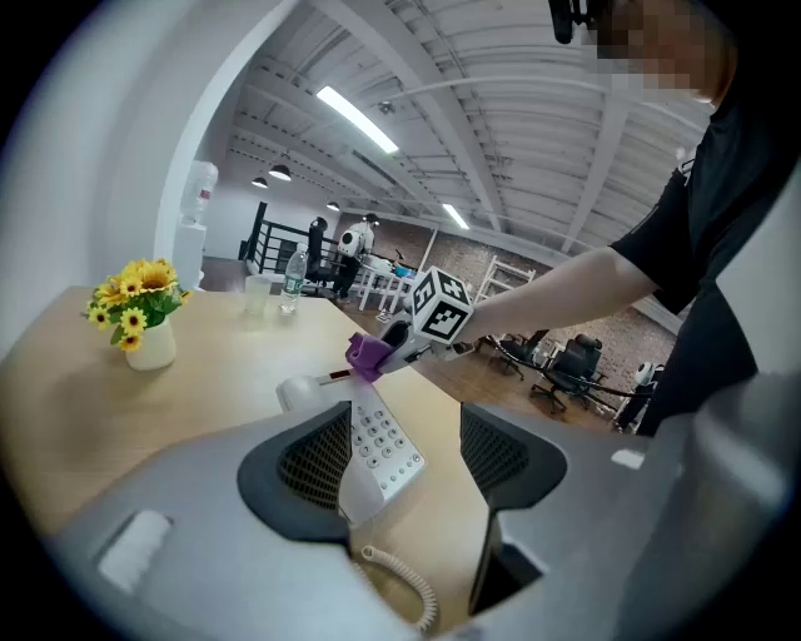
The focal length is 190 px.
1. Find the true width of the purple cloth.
6.0cm
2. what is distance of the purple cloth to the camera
30.6cm
